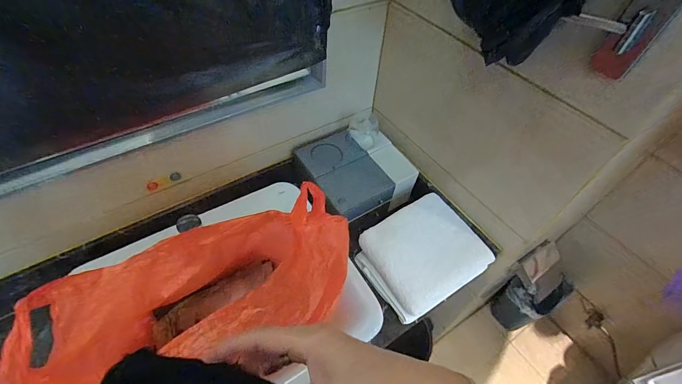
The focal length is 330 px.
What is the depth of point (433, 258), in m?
0.754
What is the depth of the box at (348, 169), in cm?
89.8
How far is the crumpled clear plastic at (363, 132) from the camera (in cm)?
92.7
